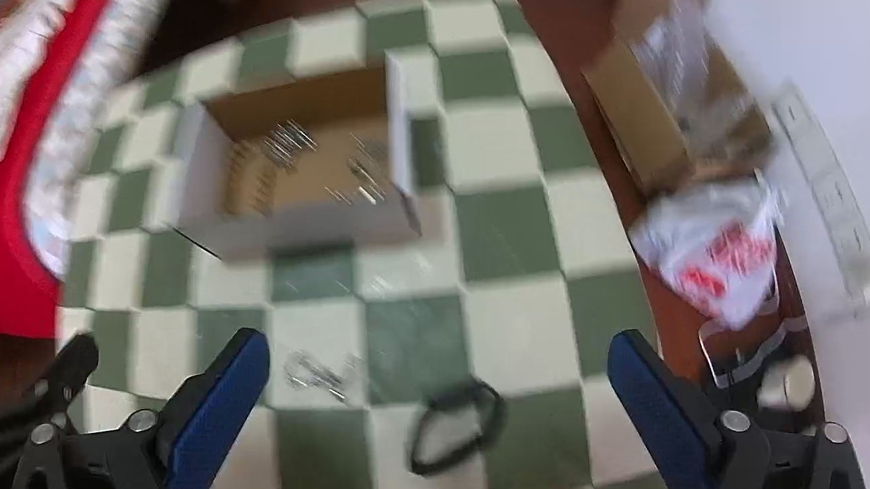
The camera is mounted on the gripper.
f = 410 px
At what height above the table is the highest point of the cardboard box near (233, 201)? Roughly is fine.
72 mm

